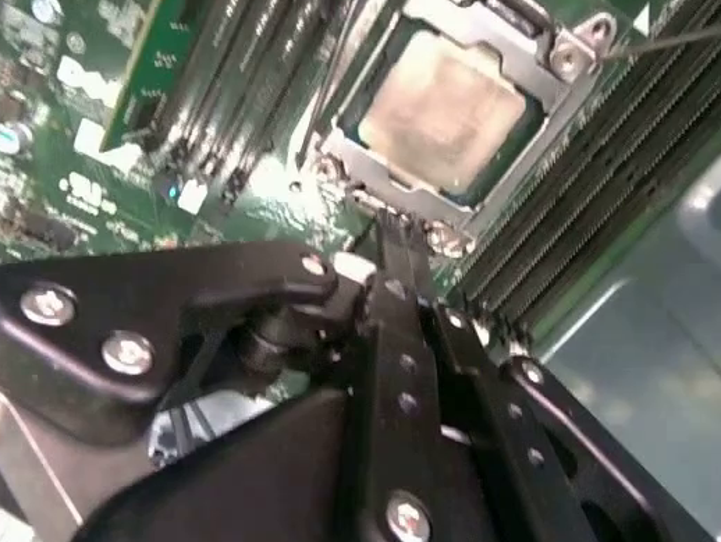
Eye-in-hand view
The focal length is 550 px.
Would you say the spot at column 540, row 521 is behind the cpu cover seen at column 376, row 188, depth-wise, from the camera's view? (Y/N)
N
